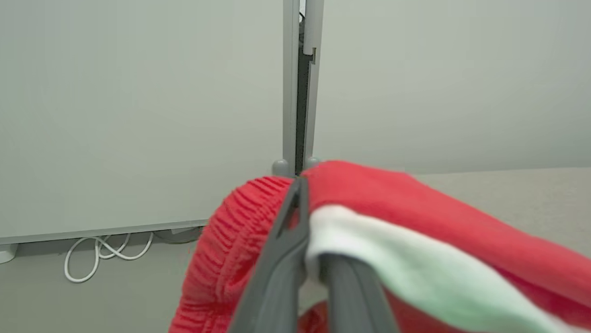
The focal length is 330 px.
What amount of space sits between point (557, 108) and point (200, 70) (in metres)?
0.913

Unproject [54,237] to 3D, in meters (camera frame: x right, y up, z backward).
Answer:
(-0.576, -0.170, -0.799)

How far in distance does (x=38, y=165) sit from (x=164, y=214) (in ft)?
0.897

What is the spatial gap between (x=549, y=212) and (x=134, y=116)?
74.1cm

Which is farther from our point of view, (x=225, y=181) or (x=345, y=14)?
(x=225, y=181)

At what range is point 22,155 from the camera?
0.687 m

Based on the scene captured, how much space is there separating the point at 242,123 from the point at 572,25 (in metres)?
0.805

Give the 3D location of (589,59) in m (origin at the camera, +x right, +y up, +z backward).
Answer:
(0.747, 0.274, -0.767)

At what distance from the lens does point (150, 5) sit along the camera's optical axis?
23.18 inches

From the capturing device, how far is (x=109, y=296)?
2.421 ft

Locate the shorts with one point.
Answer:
(426,266)

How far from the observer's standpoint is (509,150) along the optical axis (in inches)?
34.82

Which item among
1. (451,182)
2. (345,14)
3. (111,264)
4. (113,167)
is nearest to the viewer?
(451,182)

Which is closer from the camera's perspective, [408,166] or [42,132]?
[42,132]

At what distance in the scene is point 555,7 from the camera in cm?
68.7

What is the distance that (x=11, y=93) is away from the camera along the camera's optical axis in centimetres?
62.4

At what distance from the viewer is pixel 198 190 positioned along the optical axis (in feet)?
2.620

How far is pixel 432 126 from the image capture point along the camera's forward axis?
0.805 metres
